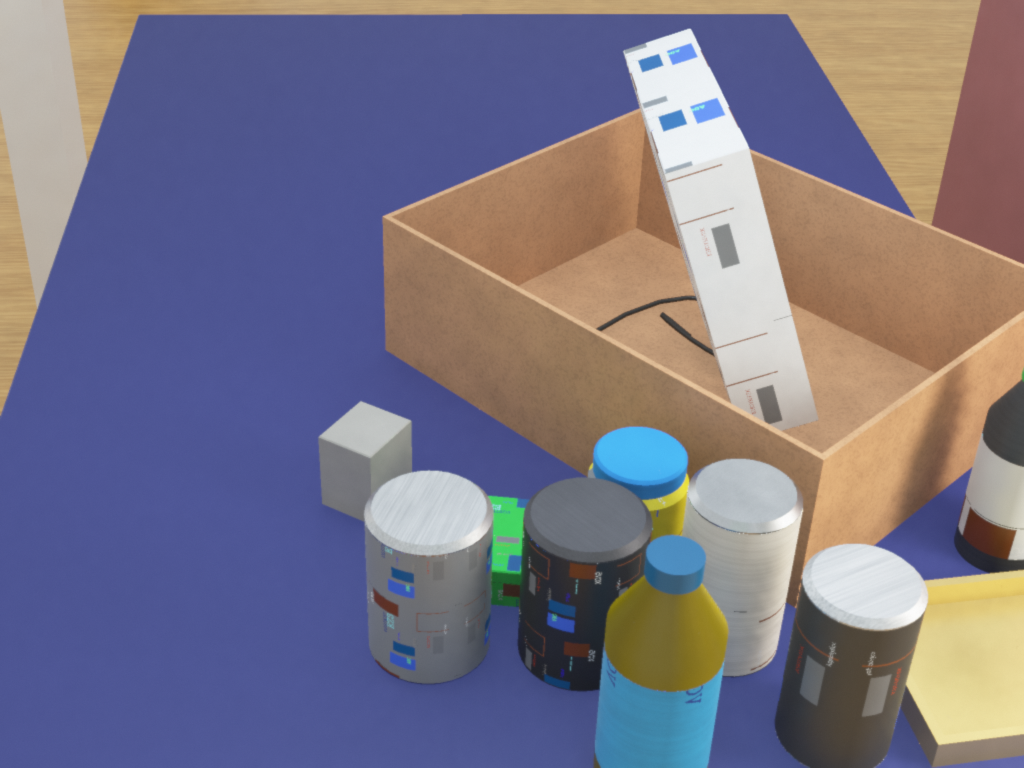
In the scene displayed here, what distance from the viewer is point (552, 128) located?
150.9 centimetres

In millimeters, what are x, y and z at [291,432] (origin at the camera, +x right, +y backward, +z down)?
(-161, -1075, 35)

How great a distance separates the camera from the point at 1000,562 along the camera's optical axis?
0.964m

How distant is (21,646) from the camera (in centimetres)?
89.1

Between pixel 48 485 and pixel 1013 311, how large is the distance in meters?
0.705

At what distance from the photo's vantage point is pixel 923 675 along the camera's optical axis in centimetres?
89.0

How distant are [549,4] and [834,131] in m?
2.075

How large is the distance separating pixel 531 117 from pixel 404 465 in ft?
2.061

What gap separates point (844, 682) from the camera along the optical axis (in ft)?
2.566

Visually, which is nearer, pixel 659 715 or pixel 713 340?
pixel 659 715

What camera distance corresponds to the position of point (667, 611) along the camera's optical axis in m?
0.737

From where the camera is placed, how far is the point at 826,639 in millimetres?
774

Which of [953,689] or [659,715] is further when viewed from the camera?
[953,689]

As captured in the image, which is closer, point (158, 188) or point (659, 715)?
point (659, 715)

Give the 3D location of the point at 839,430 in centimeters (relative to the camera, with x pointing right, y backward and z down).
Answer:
(24.3, -109.2, 3.5)

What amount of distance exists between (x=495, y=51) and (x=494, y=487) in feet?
2.571

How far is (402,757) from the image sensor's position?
0.830m
